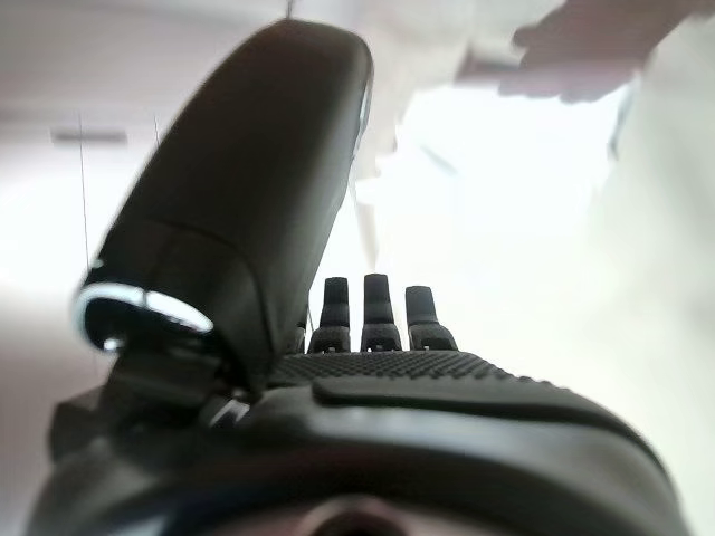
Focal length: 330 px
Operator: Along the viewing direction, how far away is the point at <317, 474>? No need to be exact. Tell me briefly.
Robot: 5 cm or so.
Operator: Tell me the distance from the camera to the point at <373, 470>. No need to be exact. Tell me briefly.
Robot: Maybe 5 cm.
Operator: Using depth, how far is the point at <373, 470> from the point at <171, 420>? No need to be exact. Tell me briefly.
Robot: Roughly 3 cm in a straight line.
